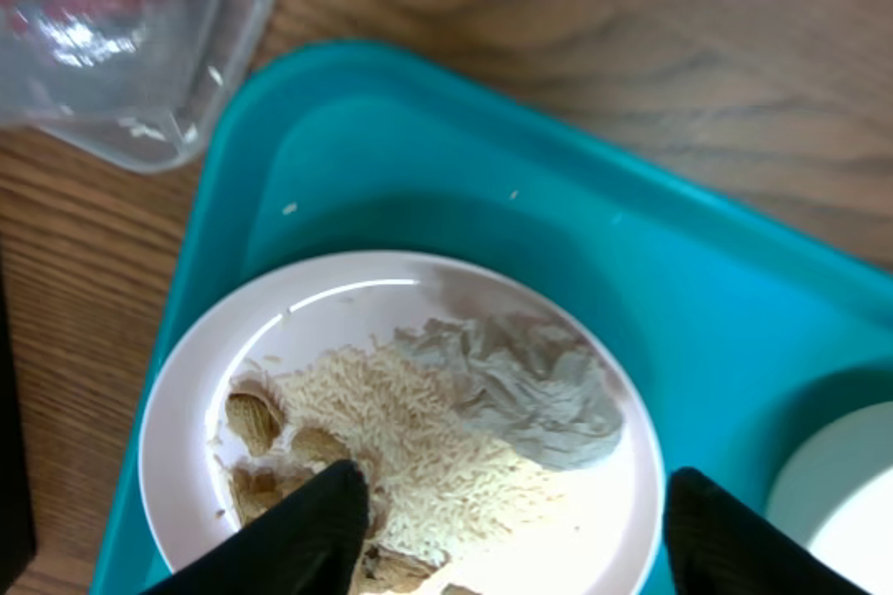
Is the gripper lined up with the white plate at pixel <341, 298> to within 1 in? -> Nope
From the fingertips, how far forward (along the gripper axis) is the white plate at pixel <341, 298>? -> 3.8 in
